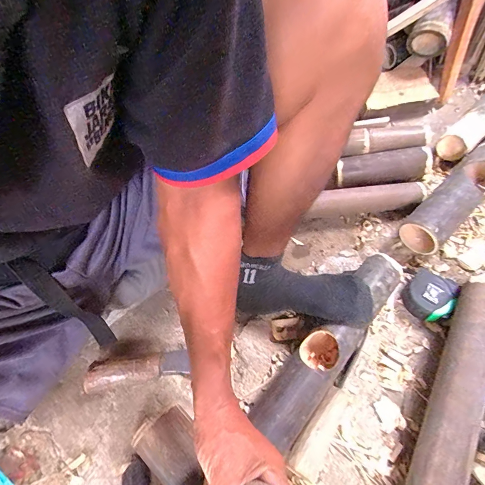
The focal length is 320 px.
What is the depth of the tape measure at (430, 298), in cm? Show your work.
Edges: (404, 286), (454, 308)
Actual size ~ 9.1 cm
Size in pixels = sqrt((454 - 404)**2 + (308 - 286)**2) = 55 px
Distance from the camera = focal length * actual size / size in pixels = 320 * 9.1 / 55 = 52.9 cm
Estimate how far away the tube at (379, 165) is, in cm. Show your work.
Edges: (332, 175), (433, 161)
Actual size ~ 21.2 cm
Size in pixels = sqrt((433 - 332)**2 + (175 - 161)**2) = 102 px
Distance from the camera = focal length * actual size / size in pixels = 320 * 21.2 / 102 = 66.5 cm
